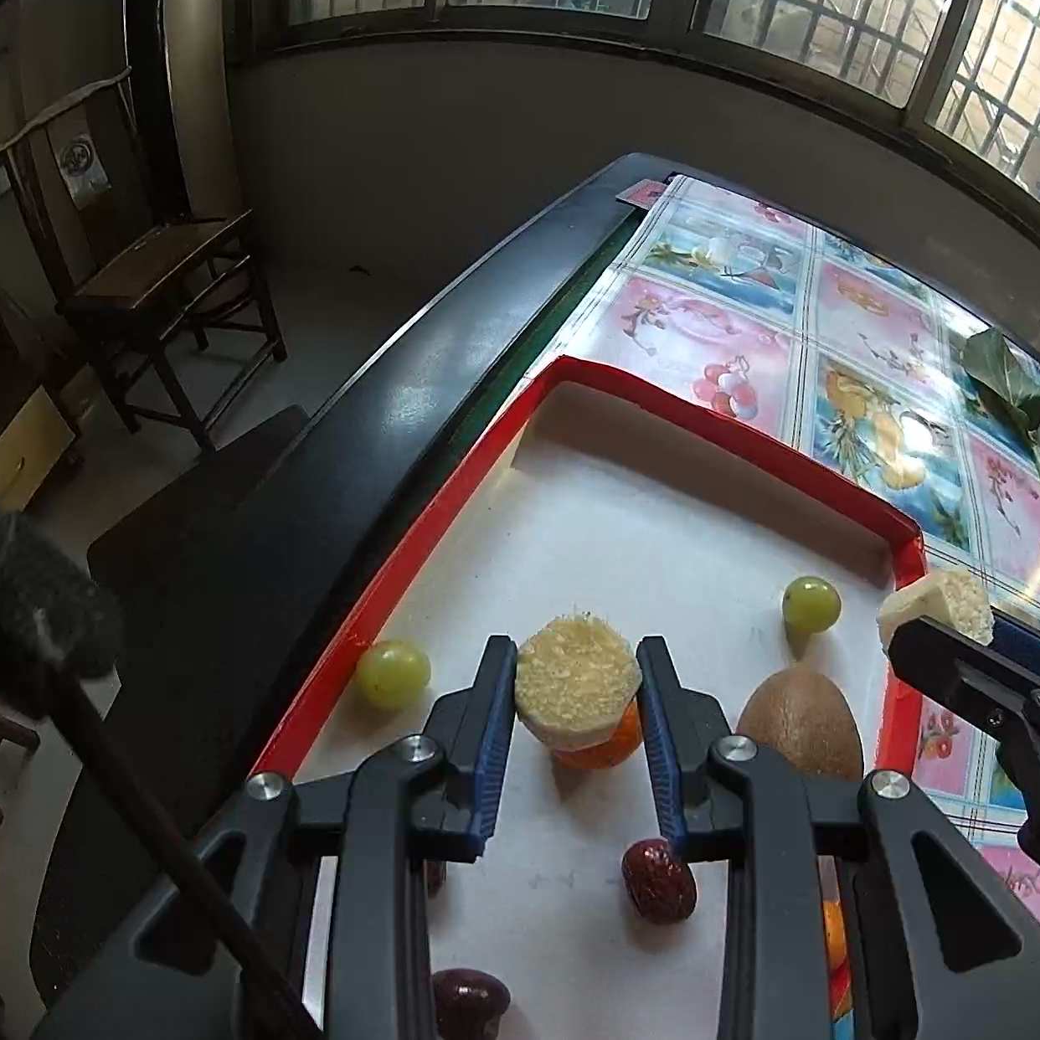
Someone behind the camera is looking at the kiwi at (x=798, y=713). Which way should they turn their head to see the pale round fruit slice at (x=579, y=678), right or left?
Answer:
left
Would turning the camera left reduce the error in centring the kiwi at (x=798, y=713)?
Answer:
no
